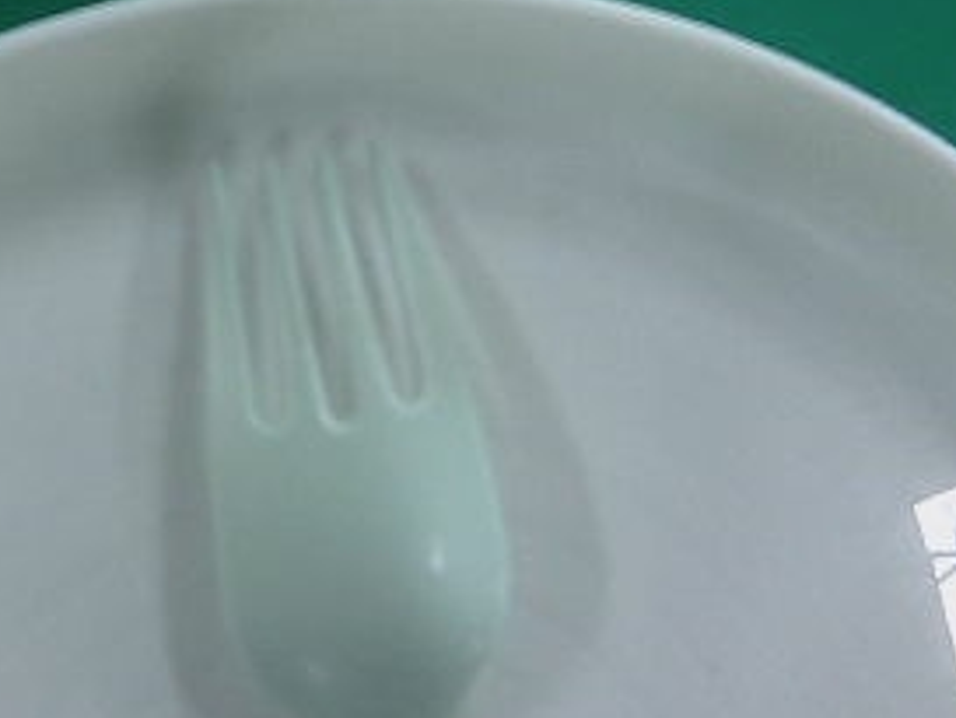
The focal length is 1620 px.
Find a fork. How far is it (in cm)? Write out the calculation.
Position in the image: (355, 492)
Edge pixels: (221, 599), (505, 558)
Span in the image = √((505 - 221)² + (599 - 558)²) = 287 px
Actual span ≈ 2.6 cm
Depth = focal length × actual span / span in the image = 1620 × 2.6 / 287 = 14.7 cm
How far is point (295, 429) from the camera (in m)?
0.15
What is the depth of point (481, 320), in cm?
15.0
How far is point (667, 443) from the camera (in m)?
0.15
